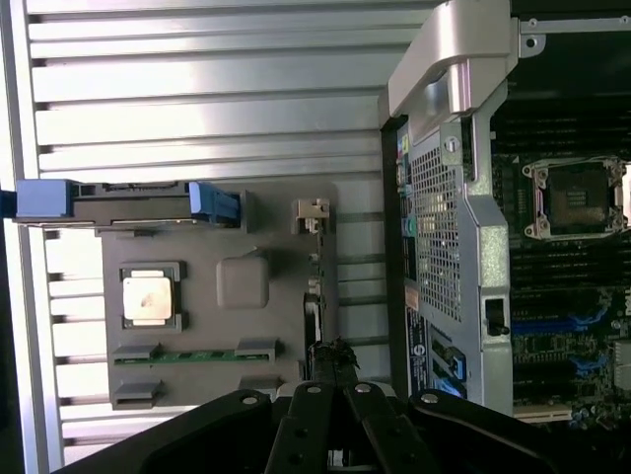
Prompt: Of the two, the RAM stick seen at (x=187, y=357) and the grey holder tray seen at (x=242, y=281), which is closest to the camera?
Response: grey holder tray

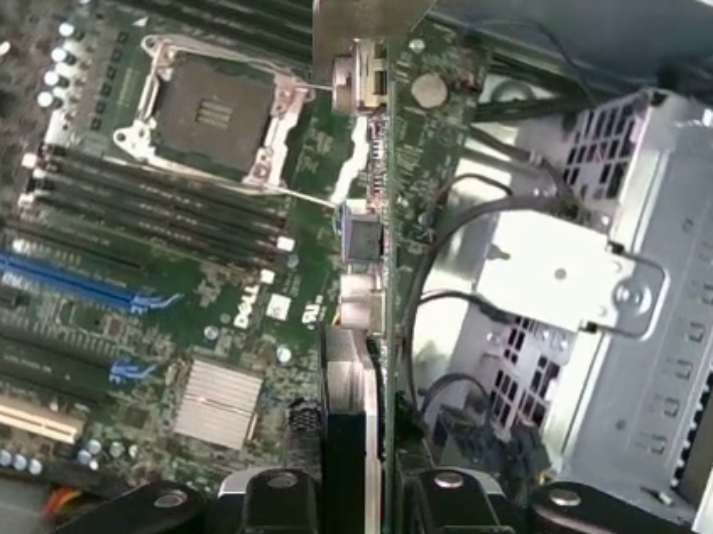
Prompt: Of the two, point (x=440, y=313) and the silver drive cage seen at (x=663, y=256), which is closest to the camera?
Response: silver drive cage seen at (x=663, y=256)

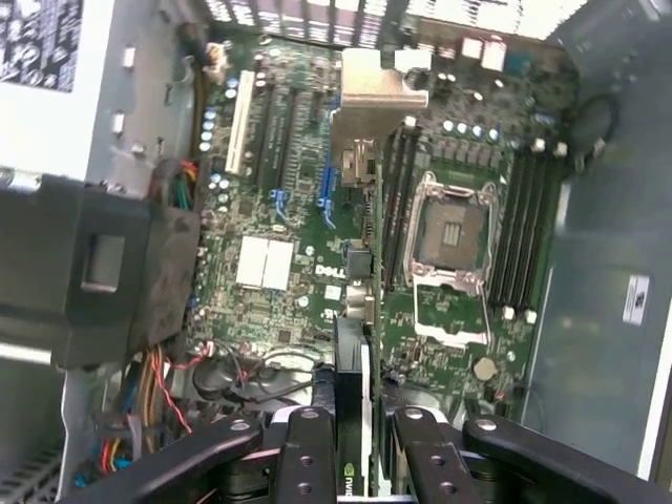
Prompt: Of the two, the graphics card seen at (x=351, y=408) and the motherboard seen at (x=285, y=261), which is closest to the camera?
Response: graphics card

